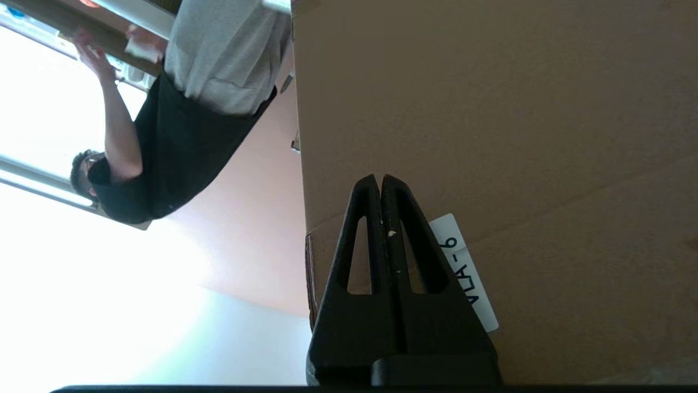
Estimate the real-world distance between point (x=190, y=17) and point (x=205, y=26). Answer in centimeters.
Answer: 3.9
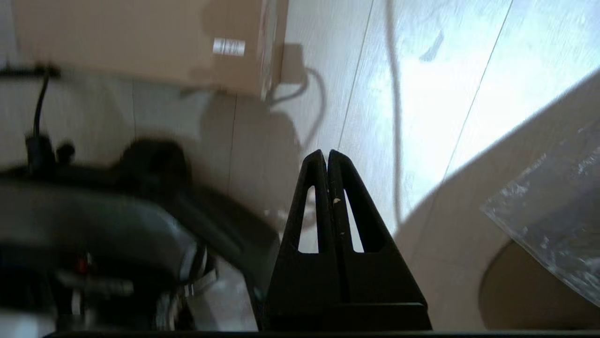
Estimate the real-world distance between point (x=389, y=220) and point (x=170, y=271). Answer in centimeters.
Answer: 40.3
